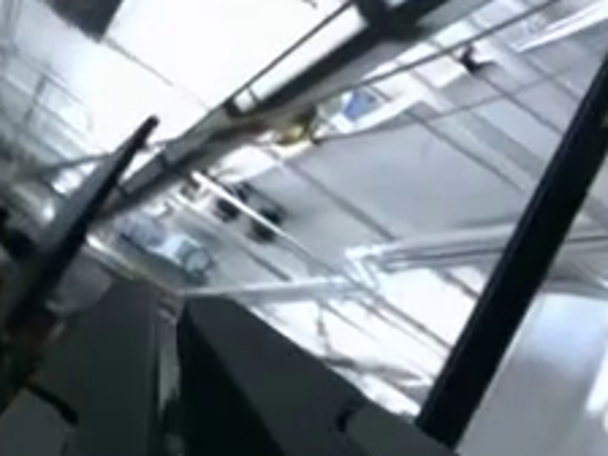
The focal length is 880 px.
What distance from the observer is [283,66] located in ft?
12.300

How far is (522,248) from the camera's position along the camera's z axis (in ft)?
2.706

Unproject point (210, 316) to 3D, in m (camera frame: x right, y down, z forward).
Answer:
(-0.010, 0.009, 0.095)

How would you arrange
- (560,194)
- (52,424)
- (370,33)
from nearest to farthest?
1. (52,424)
2. (560,194)
3. (370,33)

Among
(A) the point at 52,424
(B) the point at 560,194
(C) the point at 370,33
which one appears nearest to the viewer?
(A) the point at 52,424

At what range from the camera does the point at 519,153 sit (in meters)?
3.963

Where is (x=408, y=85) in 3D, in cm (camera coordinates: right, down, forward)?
(41.4, -60.0, 384.9)

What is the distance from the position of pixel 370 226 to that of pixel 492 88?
62.28 inches

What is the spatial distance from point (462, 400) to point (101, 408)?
0.761 m

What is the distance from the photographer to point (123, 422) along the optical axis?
0.069m

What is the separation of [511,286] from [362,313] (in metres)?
4.245

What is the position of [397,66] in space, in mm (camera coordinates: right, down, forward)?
(358, -657, 3707)

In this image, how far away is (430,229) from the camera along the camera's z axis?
4.901 meters

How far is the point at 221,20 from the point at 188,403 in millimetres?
4039

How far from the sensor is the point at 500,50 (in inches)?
137.30

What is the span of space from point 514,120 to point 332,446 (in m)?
3.826

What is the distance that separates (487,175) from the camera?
164.46 inches

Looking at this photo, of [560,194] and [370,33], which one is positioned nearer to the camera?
[560,194]

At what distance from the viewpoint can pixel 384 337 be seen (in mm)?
5047

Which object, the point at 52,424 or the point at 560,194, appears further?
the point at 560,194

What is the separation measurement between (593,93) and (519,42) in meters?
2.645

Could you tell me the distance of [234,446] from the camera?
81 millimetres
